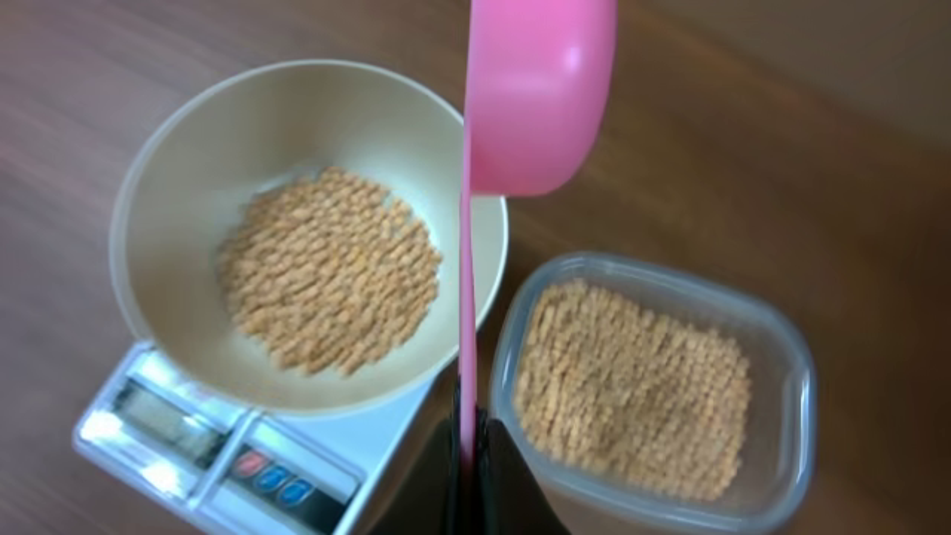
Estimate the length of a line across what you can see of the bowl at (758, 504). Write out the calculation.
Real size: about 16.4 cm
Edge pixels: (497, 345), (813, 446)
Size in pixels = sqrt((813 - 497)^2 + (446 - 345)^2) = 332 px
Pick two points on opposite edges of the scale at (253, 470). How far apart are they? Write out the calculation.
Real size: about 16.5 cm
Edge pixels: (78, 423), (385, 465)
Size in pixels = sqrt((385 - 78)^2 + (465 - 423)^2) = 310 px
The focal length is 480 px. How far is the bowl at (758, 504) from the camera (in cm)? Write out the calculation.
Depth = focal length * real size / size in pixels = 480 * 16.4 / 332 = 23.7 cm
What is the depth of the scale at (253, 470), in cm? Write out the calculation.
Depth = focal length * real size / size in pixels = 480 * 16.5 / 310 = 25.5 cm
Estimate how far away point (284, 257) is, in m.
0.258
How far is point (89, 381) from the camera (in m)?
0.275
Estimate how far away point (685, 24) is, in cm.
40.7
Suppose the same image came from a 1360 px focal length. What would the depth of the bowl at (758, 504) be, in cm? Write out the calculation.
Depth = focal length * real size / size in pixels = 1360 * 16.4 / 332 = 67.2 cm
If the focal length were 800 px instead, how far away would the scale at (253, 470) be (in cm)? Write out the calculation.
Depth = focal length * real size / size in pixels = 800 * 16.5 / 310 = 42.6 cm
